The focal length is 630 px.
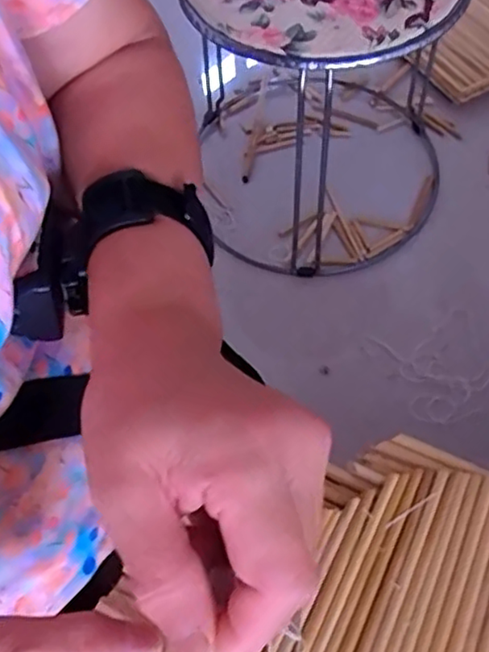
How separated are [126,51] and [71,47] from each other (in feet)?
0.101

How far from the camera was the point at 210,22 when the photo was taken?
0.573 m

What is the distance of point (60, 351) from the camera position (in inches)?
13.43

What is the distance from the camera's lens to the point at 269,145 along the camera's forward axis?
92.3 centimetres

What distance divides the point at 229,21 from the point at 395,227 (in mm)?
365

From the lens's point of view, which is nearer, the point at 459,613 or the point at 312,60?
the point at 459,613

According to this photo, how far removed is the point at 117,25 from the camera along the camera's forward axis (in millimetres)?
337

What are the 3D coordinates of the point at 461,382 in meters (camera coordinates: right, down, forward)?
(0.247, 0.064, 0.717)

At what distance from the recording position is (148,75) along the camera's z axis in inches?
13.42

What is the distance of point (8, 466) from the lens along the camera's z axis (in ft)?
0.985

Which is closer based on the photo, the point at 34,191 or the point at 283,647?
the point at 34,191

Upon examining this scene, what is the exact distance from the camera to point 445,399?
701 millimetres

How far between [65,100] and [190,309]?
0.487ft

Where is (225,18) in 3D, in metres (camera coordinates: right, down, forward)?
(-0.017, -0.286, 0.568)

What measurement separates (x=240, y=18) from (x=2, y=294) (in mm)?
425

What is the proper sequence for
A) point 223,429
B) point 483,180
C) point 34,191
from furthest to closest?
point 483,180 → point 34,191 → point 223,429

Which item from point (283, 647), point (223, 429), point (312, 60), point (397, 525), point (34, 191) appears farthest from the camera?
point (312, 60)

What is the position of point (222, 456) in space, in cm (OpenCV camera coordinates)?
(-0.6, 3.8, 18.6)

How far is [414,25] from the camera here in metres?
0.550

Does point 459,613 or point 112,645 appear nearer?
point 112,645

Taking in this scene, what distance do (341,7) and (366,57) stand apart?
70mm

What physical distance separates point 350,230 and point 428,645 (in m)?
0.567

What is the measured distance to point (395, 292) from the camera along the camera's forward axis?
767 mm
